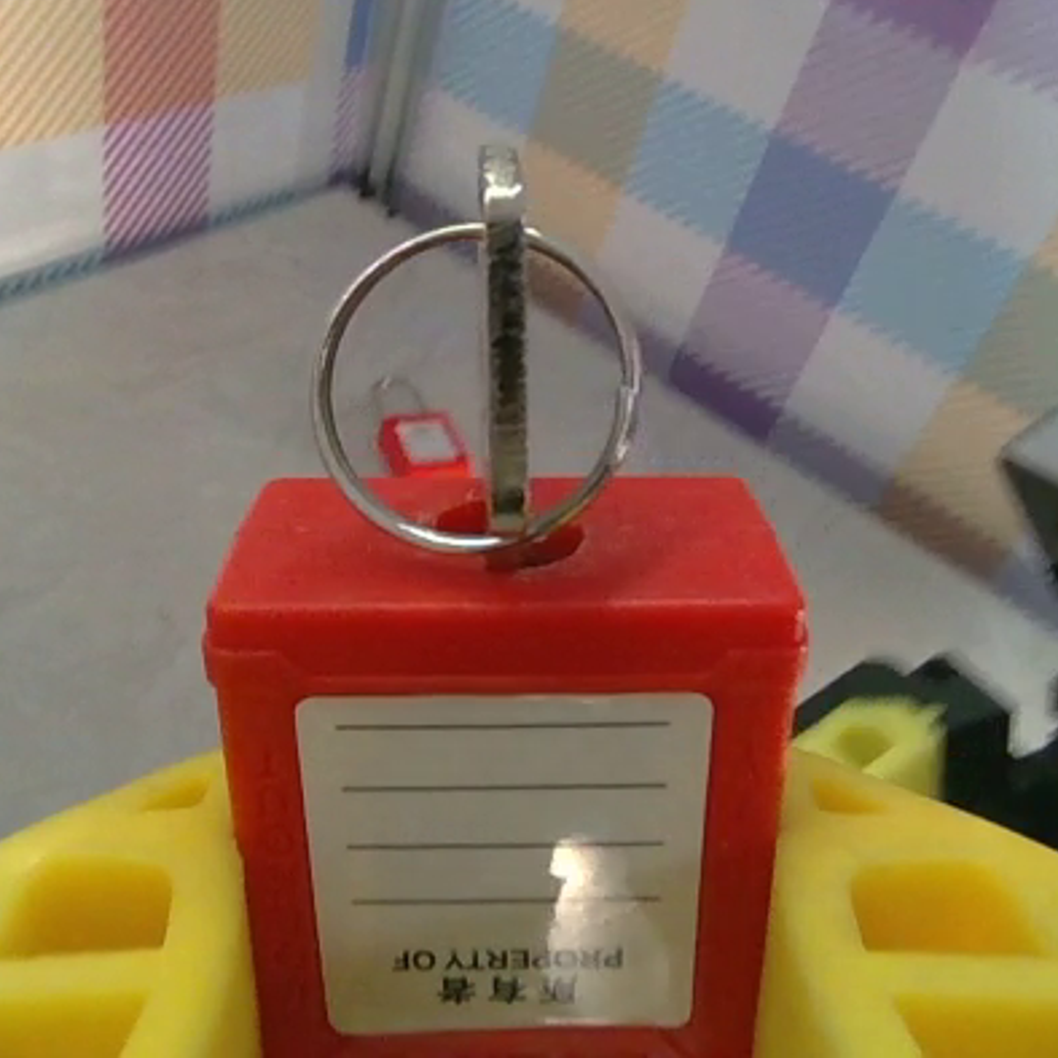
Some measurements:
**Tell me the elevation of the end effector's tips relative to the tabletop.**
around 12.2 inches

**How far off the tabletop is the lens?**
around 15.4 inches

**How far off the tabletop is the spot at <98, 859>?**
around 12.6 inches

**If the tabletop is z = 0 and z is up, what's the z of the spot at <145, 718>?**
around 0.0 inches

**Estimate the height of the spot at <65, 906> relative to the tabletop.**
around 12.6 inches

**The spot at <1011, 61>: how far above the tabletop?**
around 10.1 inches

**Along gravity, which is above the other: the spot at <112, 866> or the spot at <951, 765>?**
the spot at <112, 866>

